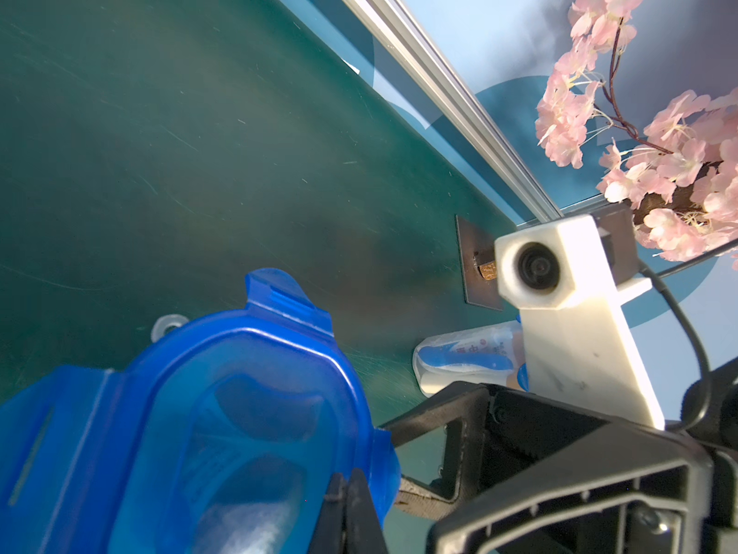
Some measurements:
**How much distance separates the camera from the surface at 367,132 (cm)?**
~36.6 centimeters.

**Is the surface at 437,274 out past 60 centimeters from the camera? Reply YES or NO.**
NO.

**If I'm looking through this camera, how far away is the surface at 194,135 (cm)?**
~21.9 centimeters.

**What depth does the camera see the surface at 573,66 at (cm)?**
~36.5 centimeters.

